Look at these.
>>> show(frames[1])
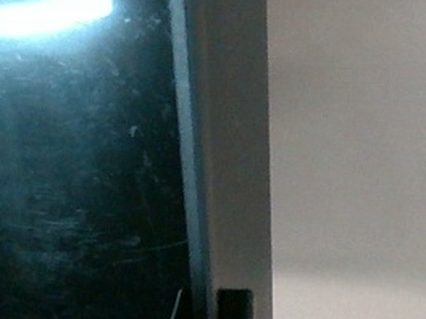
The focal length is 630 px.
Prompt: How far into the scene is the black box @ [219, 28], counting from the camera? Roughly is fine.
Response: 14 centimeters.

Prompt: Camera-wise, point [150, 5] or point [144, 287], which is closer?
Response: Point [150, 5].

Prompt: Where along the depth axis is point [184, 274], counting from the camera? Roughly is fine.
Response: 24 centimeters.

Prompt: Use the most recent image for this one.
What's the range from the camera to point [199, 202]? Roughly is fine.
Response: 13 centimeters.

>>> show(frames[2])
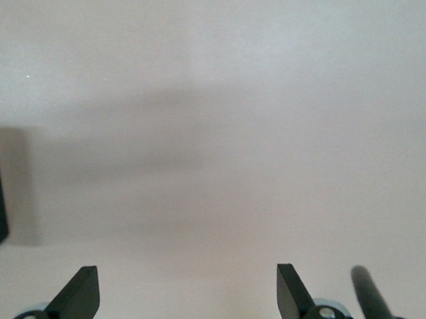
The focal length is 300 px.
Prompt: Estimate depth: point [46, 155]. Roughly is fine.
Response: 58 centimeters.

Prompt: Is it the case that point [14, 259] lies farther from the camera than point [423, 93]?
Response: Yes.

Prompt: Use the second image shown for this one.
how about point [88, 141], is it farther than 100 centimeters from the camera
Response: No.

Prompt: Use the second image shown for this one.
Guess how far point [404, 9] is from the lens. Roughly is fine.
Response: 48 centimeters.

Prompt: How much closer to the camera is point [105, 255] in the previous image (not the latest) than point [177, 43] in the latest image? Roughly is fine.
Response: 26 centimeters.

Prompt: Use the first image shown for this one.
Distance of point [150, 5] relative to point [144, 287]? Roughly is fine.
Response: 11 centimeters.

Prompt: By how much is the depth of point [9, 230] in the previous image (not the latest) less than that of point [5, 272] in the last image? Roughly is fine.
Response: 40 centimeters.

